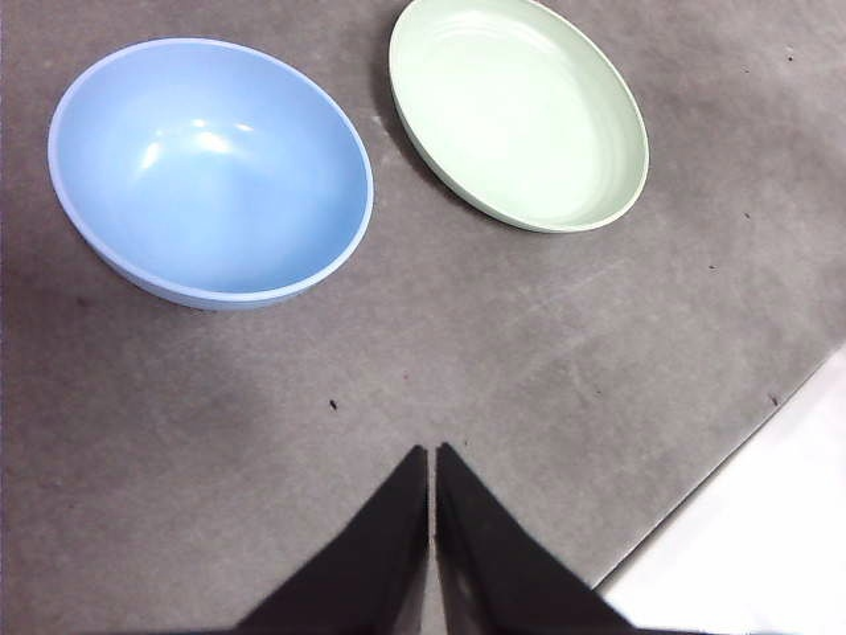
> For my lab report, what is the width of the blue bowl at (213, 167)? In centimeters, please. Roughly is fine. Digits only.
13
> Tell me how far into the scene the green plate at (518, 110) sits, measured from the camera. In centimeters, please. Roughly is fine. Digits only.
44
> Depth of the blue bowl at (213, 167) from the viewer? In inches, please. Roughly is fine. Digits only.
12
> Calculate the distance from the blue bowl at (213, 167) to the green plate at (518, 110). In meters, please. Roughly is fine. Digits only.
0.23
